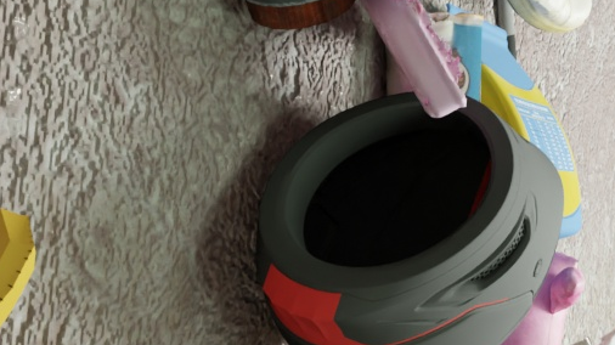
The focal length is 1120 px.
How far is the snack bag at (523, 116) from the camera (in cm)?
98.3
